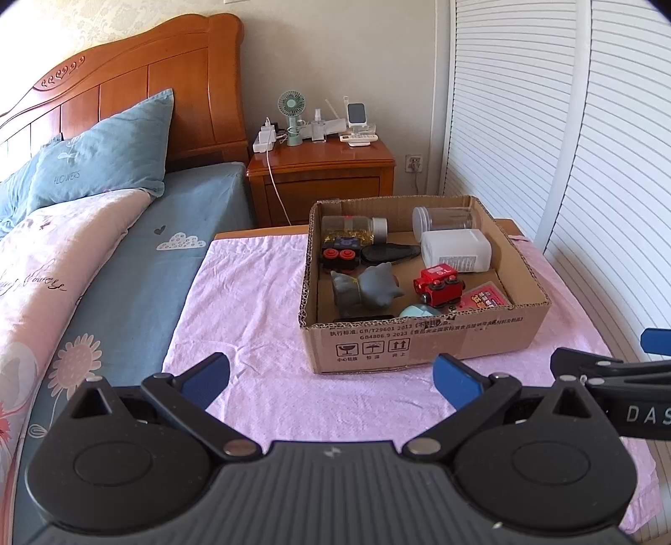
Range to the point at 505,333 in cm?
Around 28.0 centimetres
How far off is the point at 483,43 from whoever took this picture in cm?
Around 73.3 centimetres
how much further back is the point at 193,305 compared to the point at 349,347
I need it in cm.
Around 11.8 centimetres
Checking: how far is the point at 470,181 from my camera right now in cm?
Around 110.1 centimetres
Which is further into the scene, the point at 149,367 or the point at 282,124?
The point at 282,124
